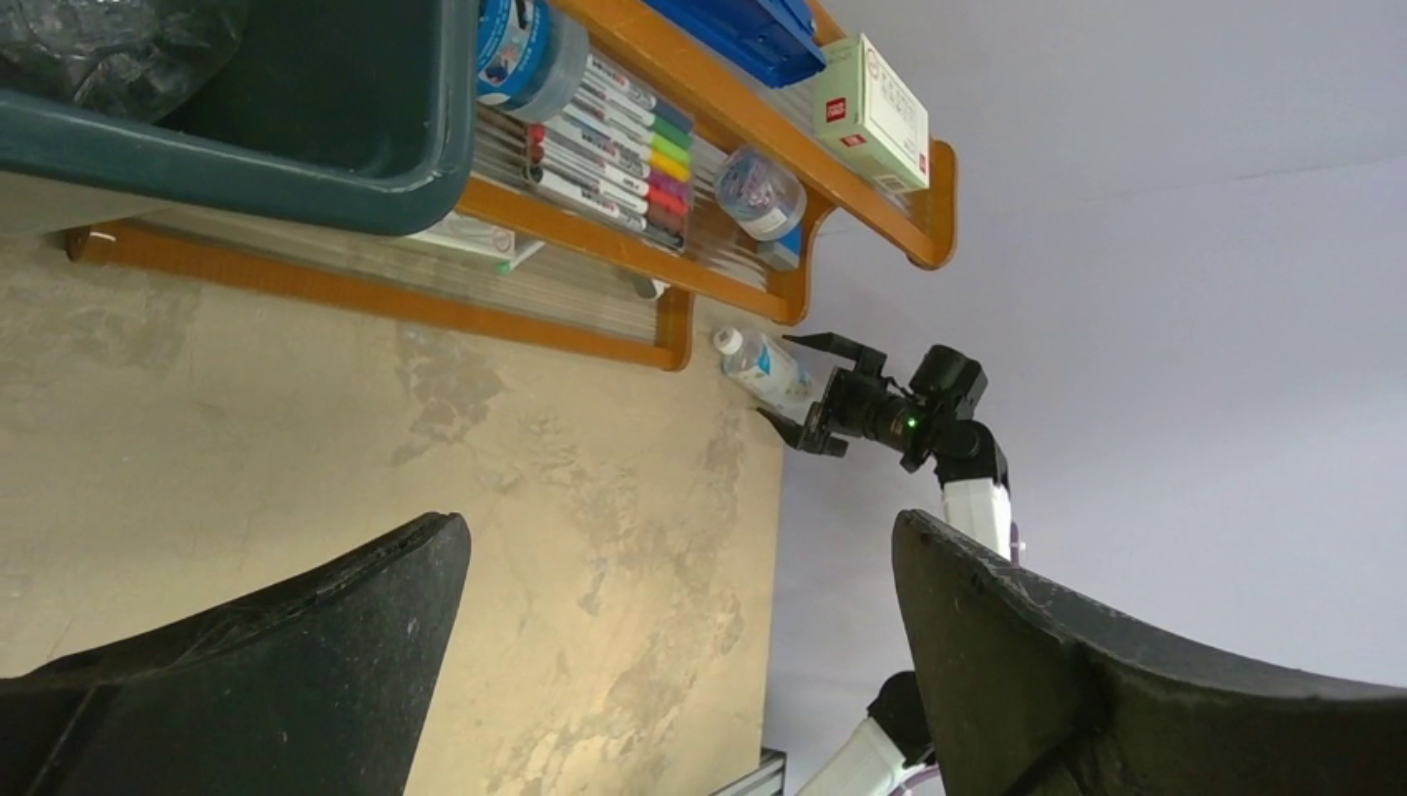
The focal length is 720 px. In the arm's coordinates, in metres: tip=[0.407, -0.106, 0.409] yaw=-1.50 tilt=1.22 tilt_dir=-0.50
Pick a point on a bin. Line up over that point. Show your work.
Bin: at (319, 140)
Where the gripper would land: (72, 476)
Error right in the picture ~ -0.033 m (measured in the arm's xy plane; from this camera angle, the point appears right of the landing spot)
Error up in the picture ~ 0.093 m
Picture right, in the arm's axes = (cos(yaw), sin(yaw)) = (cos(-1.50), sin(-1.50)) = (0.071, -0.997)
Picture up, in the arm's axes = (-sin(yaw), cos(yaw)) = (0.997, 0.071)
Move = error right * picture right + error up * picture up = -0.033 * (0.071, -0.997) + 0.093 * (0.997, 0.071) = (0.090, 0.040) m
New position = tip + move = (0.407, -0.106) + (0.090, 0.040) = (0.497, -0.066) m
Length of the move = sqrt(0.090**2 + 0.040**2) = 0.098 m
Already lined up (within 0.02 m)? 0.098 >= 0.02, so no
